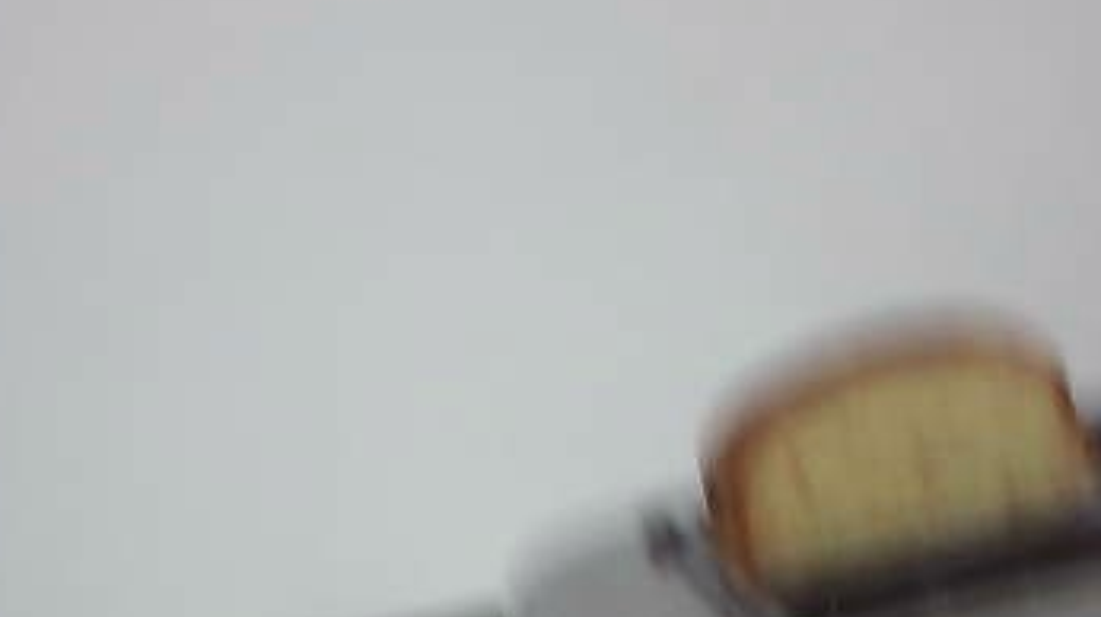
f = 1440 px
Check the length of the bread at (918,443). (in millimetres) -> 97 millimetres
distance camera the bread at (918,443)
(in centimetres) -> 37.6 centimetres
